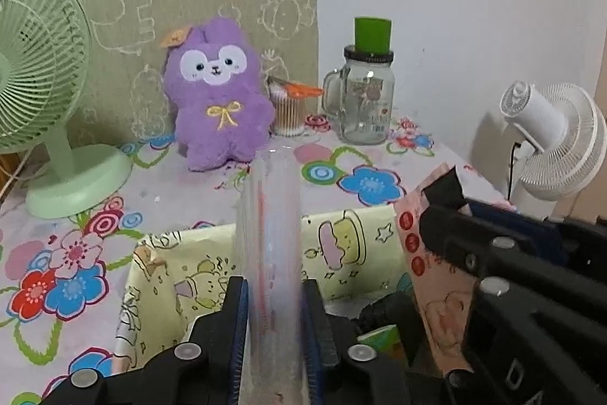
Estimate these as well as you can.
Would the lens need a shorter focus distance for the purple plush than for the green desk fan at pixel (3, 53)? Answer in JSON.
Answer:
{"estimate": "no"}
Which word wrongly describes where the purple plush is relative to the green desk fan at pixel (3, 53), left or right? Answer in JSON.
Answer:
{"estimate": "left"}
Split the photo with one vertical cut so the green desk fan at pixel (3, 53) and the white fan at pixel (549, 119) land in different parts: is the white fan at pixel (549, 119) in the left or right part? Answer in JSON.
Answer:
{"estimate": "right"}
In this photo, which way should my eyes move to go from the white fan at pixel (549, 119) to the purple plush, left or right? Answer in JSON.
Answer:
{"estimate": "left"}
